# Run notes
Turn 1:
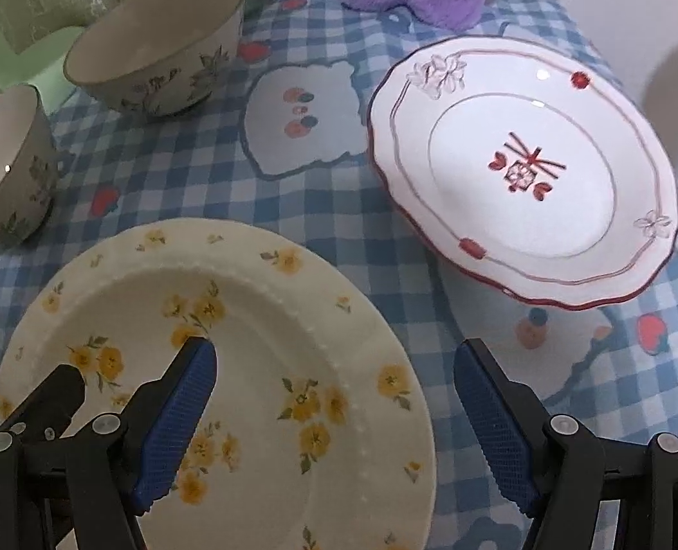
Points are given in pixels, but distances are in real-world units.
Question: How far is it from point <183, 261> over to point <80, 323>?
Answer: around 0.064 m

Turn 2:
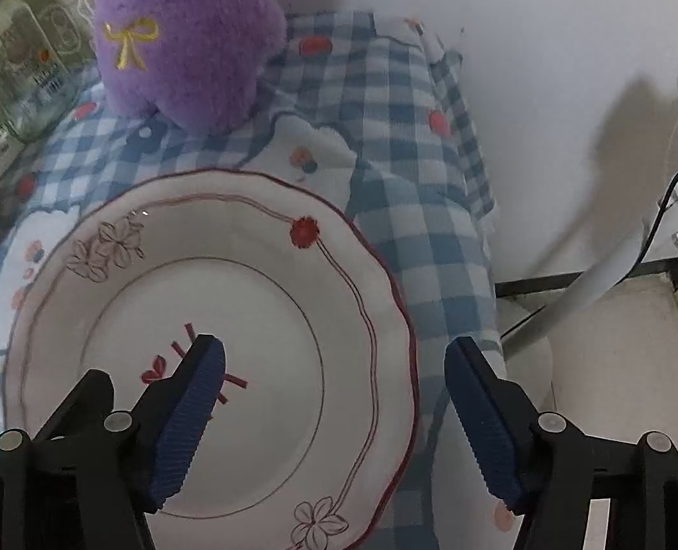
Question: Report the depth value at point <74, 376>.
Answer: around 0.149 m

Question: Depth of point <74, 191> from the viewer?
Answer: around 0.212 m

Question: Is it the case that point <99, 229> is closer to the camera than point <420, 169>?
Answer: yep

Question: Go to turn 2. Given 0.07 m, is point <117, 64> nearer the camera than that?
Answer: nope

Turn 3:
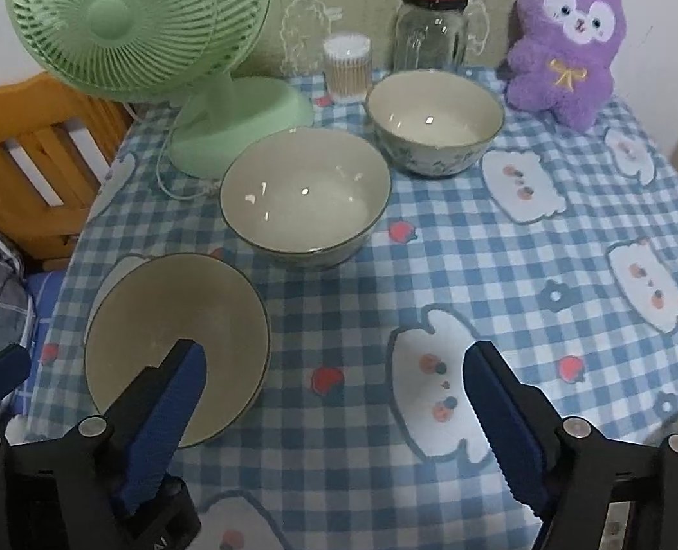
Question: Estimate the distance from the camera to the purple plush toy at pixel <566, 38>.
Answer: around 0.323 m

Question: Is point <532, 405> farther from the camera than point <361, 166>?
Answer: nope

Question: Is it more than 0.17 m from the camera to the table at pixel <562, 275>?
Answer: yep

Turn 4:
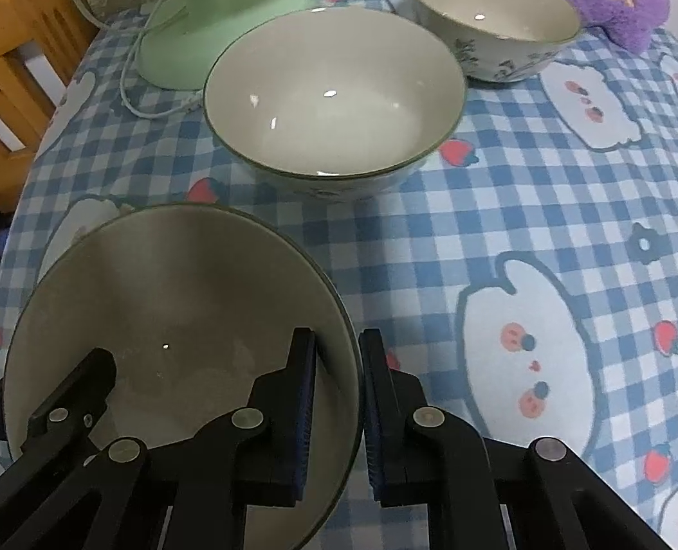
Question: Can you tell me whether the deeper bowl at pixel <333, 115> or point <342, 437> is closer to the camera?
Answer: point <342, 437>

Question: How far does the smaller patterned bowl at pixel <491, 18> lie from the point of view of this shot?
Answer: around 0.241 m

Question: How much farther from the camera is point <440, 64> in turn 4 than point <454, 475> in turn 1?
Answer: 0.028 m

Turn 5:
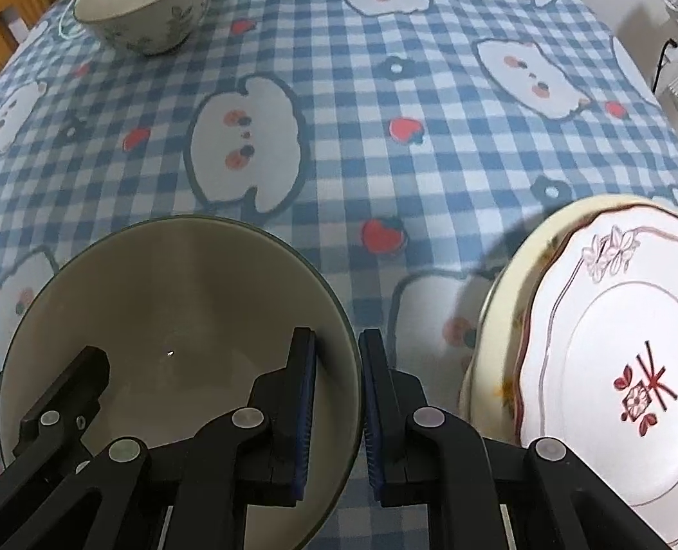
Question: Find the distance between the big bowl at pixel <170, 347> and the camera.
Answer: around 0.156 m

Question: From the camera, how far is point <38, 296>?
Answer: around 0.118 m

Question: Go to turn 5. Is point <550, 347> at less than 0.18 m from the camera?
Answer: yep

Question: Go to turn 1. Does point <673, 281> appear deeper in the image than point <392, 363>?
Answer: yep

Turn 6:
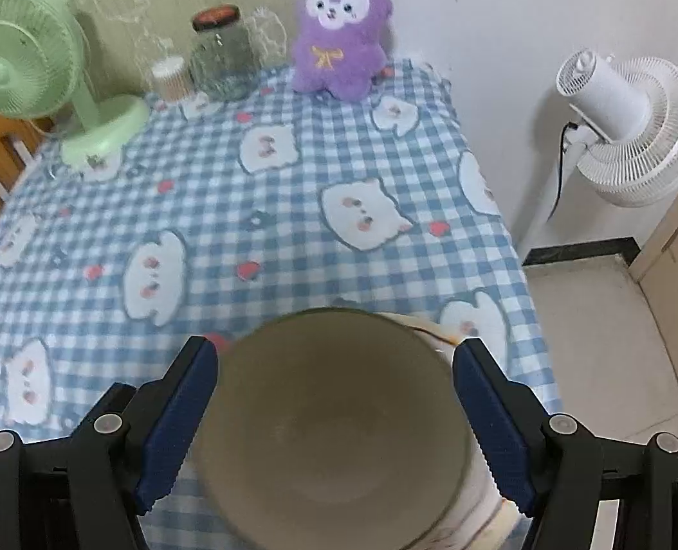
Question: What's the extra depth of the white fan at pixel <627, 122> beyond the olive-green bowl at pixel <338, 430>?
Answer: around 0.286 m

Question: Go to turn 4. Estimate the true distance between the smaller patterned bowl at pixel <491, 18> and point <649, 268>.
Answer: around 0.216 m

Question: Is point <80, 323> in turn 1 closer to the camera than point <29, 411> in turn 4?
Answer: nope

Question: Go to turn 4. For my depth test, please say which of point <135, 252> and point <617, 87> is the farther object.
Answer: point <617, 87>

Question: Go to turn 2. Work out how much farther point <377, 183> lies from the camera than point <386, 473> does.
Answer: around 0.067 m

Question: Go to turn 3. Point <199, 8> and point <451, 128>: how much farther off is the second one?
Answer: around 0.158 m

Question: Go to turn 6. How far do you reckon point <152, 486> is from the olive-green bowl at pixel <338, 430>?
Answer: around 0.130 m

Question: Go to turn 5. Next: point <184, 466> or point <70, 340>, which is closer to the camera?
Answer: point <184, 466>

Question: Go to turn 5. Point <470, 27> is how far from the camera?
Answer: around 0.282 m

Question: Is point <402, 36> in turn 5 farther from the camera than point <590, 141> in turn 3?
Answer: nope

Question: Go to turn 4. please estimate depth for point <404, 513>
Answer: around 0.162 m

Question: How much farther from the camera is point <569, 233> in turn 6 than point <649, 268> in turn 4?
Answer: 0.887 m

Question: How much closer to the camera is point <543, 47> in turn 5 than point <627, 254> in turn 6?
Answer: 0.883 m

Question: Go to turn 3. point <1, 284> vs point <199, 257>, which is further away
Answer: point <1, 284>

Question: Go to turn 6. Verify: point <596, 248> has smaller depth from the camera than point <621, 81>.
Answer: nope

